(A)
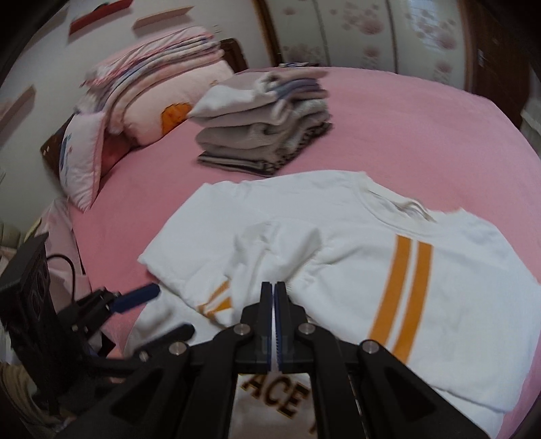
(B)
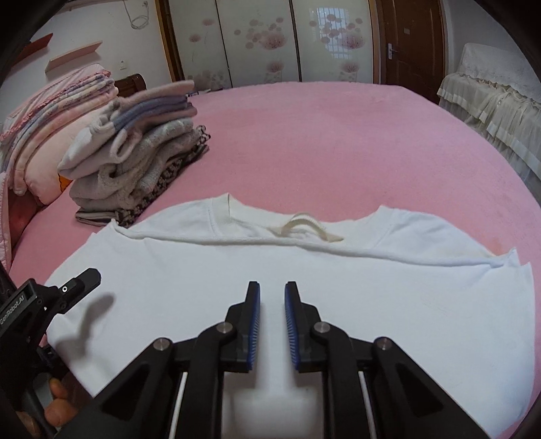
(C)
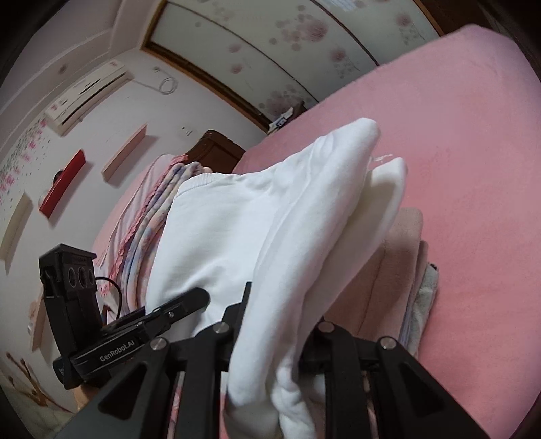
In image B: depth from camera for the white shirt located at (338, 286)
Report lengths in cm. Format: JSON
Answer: {"estimate_cm": 14.4}
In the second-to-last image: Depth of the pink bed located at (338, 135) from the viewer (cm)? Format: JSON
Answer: {"estimate_cm": 33.7}
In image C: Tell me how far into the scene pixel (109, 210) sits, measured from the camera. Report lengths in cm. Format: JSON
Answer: {"estimate_cm": 106.2}
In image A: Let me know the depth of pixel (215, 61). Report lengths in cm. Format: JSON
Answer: {"estimate_cm": 74.3}
